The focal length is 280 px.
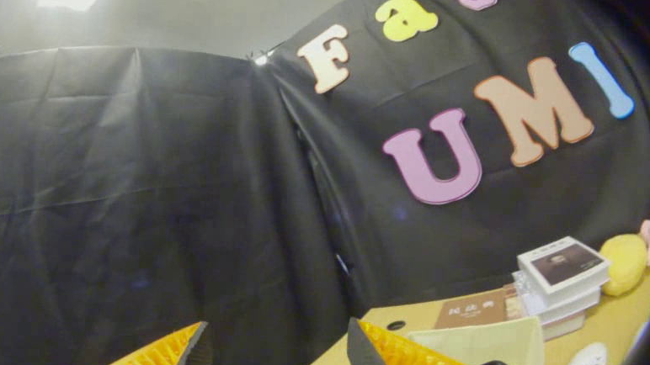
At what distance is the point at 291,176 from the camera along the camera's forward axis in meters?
1.090

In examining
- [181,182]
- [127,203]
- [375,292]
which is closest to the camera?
[127,203]

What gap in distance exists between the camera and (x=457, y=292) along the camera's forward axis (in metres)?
0.891

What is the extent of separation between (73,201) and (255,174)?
642 mm

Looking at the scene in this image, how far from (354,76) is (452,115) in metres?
0.458

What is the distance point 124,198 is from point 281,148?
66.3cm

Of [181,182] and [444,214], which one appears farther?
[444,214]

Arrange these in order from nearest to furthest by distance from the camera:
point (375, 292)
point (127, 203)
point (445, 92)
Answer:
point (127, 203)
point (445, 92)
point (375, 292)

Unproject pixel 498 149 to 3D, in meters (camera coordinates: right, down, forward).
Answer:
(0.602, -0.152, 0.817)

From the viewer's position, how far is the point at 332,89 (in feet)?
3.898

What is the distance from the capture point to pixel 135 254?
595 mm

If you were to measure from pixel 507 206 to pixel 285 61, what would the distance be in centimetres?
127.2

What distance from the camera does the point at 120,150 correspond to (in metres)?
0.670

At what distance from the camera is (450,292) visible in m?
0.907

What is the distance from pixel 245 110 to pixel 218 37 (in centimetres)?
74.7

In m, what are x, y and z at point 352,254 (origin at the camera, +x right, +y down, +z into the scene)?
(0.118, 0.332, 1.090)

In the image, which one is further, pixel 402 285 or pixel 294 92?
pixel 294 92

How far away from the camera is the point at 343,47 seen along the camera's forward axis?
113.5cm

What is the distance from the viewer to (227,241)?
2.685 feet

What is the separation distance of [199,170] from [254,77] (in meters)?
0.688

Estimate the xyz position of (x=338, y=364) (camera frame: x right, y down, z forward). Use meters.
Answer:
(0.055, 0.530, 0.564)

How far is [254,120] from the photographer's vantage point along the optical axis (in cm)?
111.1

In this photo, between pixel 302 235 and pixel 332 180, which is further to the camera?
pixel 332 180
